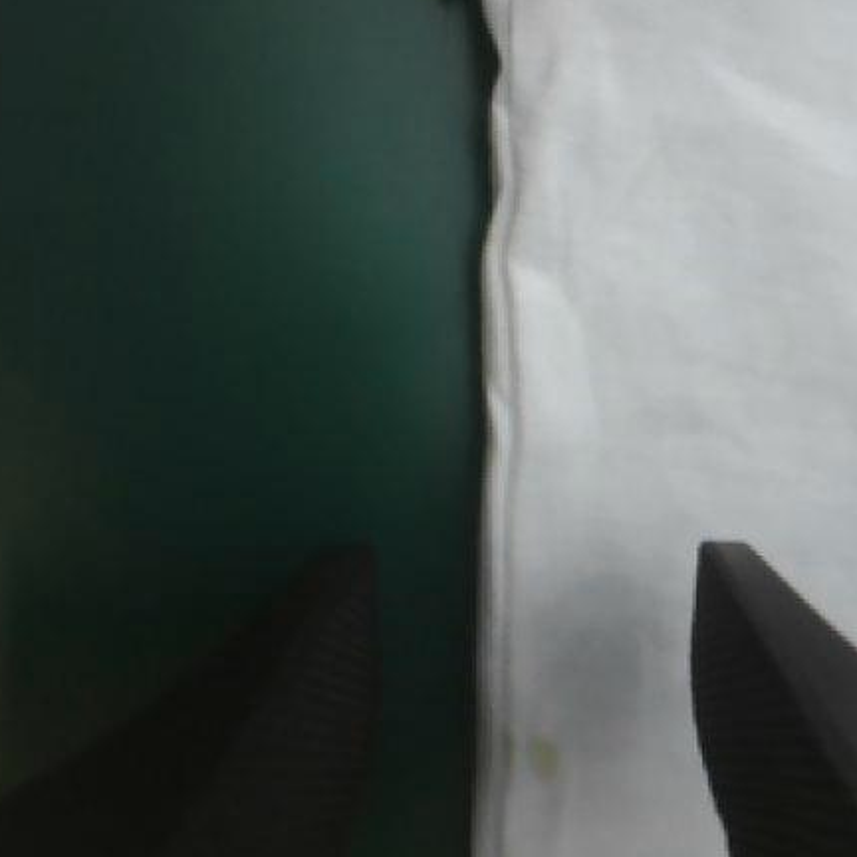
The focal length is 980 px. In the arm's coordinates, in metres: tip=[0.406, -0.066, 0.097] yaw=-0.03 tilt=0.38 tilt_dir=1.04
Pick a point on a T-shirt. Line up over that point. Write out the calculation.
T-shirt: pixel (840, 284)
Spot straight below the gripper: (528, 585)
Error right in the image ≈ 0.046 m
Error up in the image ≈ 0.039 m
Image right, in the arm's axes = (cos(yaw), sin(yaw)) = (cos(-0.03), sin(-0.03)) = (1.000, -0.030)
Image up, in the arm's axes = (-sin(yaw), cos(yaw)) = (0.030, 1.000)
Move = error right · image right + error up · image up = 0.046 · (1.000, -0.030) + 0.039 · (0.030, 1.000) = (0.047, 0.038) m
New position = tip + move = (0.406, -0.066) + (0.047, 0.038) = (0.453, -0.028) m
Length of the move = √(0.047² + 0.038²) = 0.060 m
Already lined up (within 0.02 m)? 0.060 ≥ 0.02, so no
